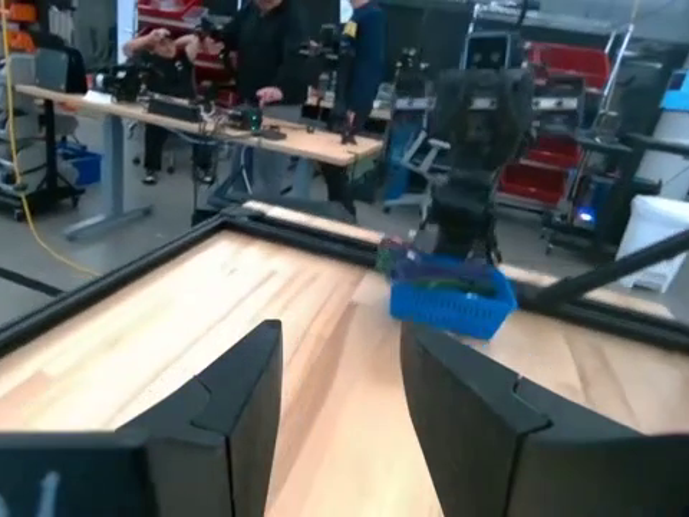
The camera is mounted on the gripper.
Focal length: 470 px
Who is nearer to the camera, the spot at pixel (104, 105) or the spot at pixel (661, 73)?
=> spot at pixel (104, 105)
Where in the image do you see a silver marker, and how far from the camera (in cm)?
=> Silver marker not found.
